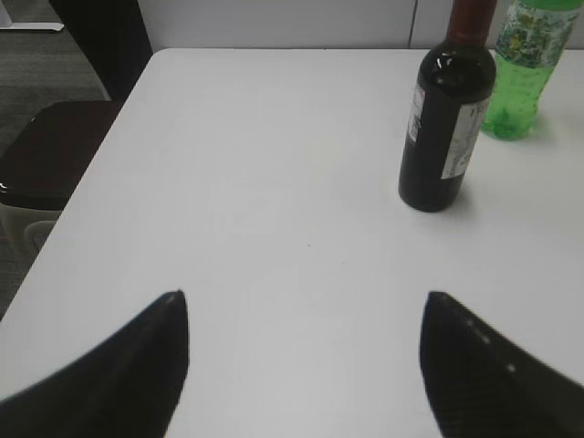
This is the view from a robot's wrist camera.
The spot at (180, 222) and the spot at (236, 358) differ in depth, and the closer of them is the spot at (236, 358).
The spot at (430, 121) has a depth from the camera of 363 millimeters.
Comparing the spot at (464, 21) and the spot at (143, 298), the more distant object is the spot at (143, 298).
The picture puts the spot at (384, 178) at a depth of 465 millimeters.
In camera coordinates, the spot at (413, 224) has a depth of 421 millimeters.
